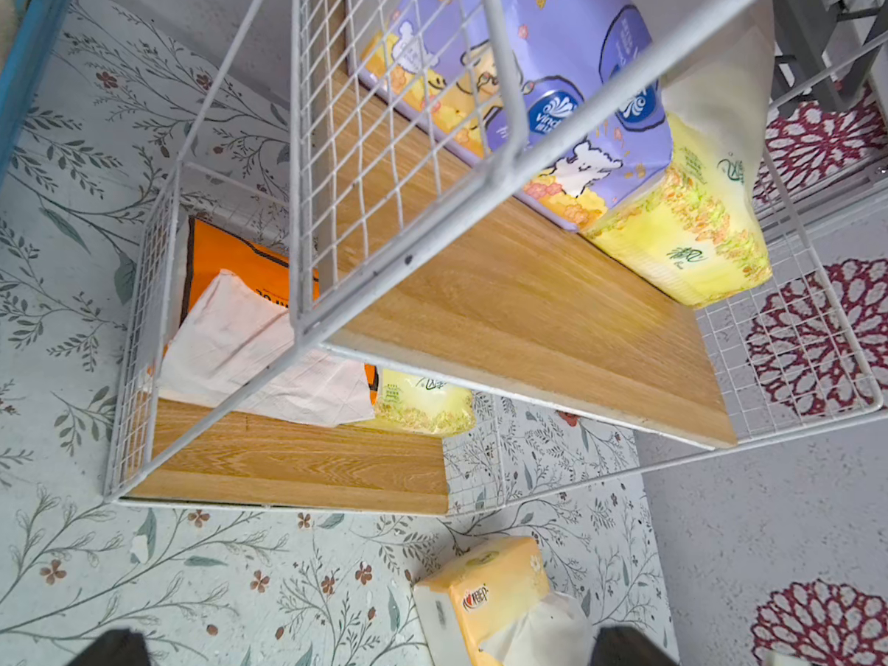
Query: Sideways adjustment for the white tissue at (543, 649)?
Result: 143 mm right.
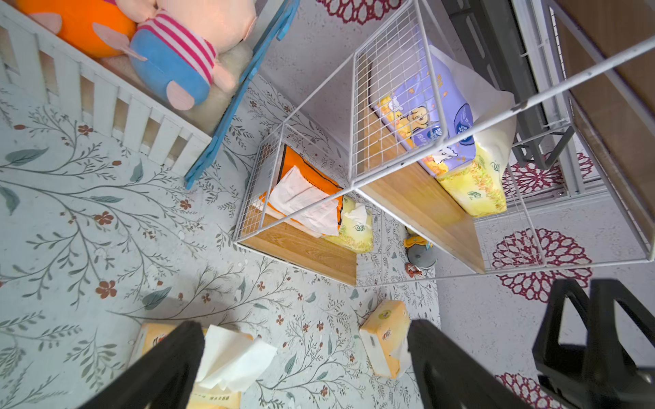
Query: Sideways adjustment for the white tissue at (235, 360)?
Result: 79 mm left.
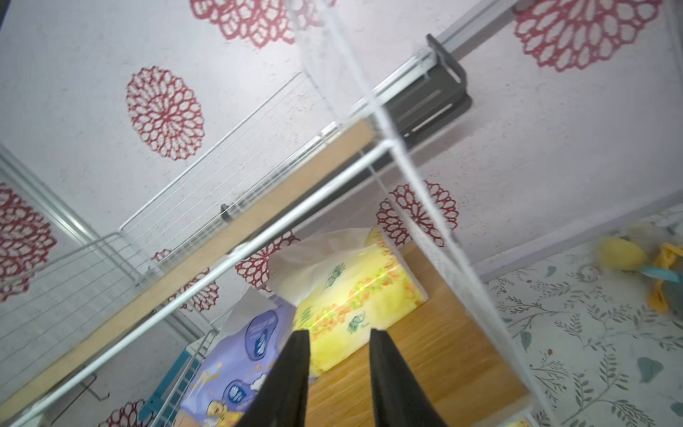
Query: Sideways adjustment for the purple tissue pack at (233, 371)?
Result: 110 mm left.
